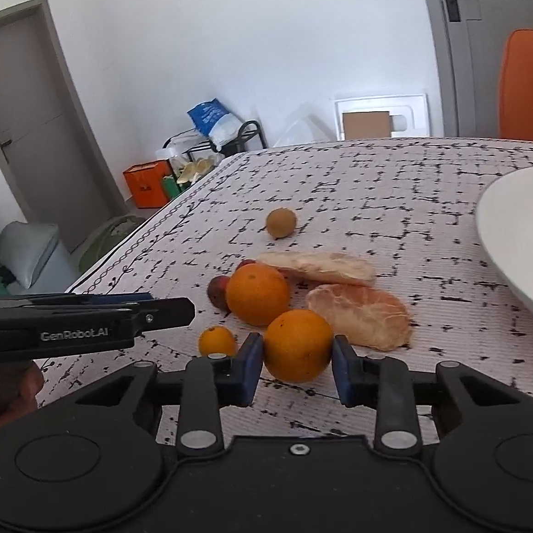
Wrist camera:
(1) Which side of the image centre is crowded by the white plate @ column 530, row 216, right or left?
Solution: right
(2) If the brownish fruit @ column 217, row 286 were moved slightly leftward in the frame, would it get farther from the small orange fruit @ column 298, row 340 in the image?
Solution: yes
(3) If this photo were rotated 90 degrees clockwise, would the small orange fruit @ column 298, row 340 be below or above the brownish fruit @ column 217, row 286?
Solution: below
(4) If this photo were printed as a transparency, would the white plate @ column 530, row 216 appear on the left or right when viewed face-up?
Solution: right
